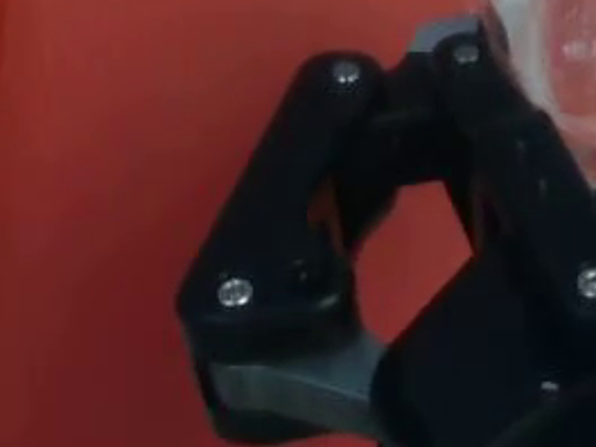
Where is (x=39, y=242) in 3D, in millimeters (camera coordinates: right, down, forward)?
(-70, 5, 386)

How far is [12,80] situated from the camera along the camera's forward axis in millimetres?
384

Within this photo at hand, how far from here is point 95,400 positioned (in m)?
0.388

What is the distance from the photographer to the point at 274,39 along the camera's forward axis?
15.24 inches

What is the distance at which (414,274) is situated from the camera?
1.276 feet

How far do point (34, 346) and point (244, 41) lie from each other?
0.331 feet

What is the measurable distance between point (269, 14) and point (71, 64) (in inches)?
2.19

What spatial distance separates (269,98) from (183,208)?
39mm

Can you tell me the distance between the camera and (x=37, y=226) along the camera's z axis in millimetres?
386

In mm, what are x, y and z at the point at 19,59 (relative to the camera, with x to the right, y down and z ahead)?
(-75, -45, 384)

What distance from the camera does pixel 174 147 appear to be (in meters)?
0.387

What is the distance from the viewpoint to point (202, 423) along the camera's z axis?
1.276 feet

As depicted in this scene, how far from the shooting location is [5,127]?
0.384m

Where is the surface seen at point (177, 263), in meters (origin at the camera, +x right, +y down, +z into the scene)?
(-0.033, 0.011, 0.388)

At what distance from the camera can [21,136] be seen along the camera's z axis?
38.5 centimetres
